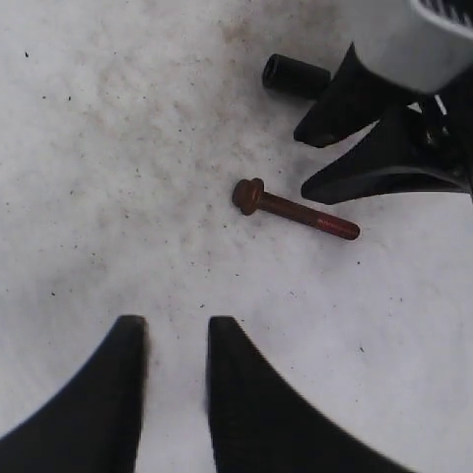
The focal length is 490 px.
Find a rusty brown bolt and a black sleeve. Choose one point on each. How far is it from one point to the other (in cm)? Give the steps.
Rusty brown bolt: at (294, 209), depth: about 25.7 cm
Black sleeve: at (296, 75), depth: about 26.5 cm
Gap across the image: about 7.3 cm
Depth gap = 26.5 - 25.7 = 0.8 cm
Total distance = sqrt(gap across the image^2 + depth gap^2) = sqrt(7.3^2 + 0.8^2) = 7.3 cm
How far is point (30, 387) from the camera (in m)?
0.216
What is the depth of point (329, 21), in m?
0.298
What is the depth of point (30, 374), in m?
0.217
